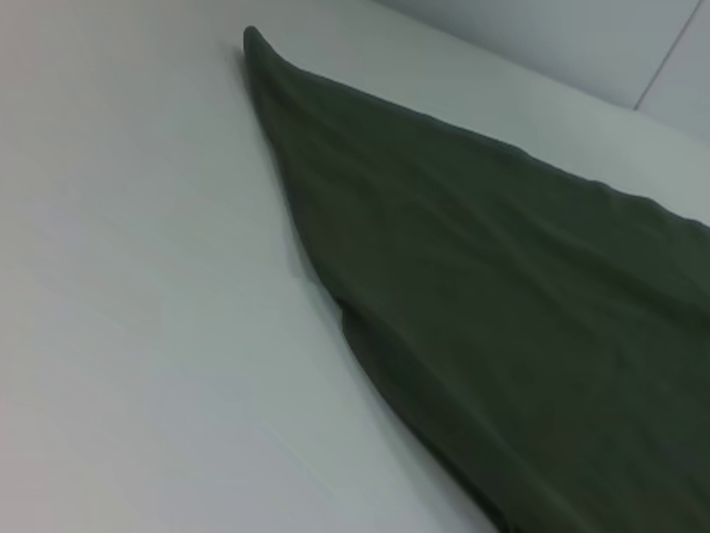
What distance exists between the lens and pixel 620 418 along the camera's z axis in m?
0.417

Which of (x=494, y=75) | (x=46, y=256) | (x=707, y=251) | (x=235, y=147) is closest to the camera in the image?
(x=46, y=256)

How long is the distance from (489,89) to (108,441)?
0.631m

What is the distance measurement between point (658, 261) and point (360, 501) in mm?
383

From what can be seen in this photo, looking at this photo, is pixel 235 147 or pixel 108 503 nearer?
pixel 108 503

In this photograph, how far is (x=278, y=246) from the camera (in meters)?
0.413

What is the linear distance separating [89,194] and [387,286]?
0.124 m

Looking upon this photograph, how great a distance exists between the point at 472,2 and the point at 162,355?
0.728 metres

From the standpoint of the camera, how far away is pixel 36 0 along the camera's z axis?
21.20 inches

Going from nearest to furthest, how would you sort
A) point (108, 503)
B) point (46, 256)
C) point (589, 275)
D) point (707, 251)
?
point (108, 503), point (46, 256), point (589, 275), point (707, 251)

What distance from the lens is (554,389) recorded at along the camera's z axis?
414mm

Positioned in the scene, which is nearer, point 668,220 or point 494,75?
point 668,220

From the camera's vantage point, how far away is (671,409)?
448 mm

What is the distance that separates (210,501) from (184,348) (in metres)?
0.068

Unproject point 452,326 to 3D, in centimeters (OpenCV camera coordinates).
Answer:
(4.0, 2.4, 42.1)

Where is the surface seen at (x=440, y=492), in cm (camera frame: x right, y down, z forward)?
(2.6, 6.9, 31.4)

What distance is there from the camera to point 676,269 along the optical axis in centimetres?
62.8

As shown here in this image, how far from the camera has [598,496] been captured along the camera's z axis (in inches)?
13.96

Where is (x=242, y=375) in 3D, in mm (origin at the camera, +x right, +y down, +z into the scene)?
(-35, 34, 320)

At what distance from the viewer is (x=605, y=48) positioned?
1009mm

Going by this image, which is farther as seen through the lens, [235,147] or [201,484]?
[235,147]

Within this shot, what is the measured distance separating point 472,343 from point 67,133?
0.182 metres

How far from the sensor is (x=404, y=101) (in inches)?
27.37
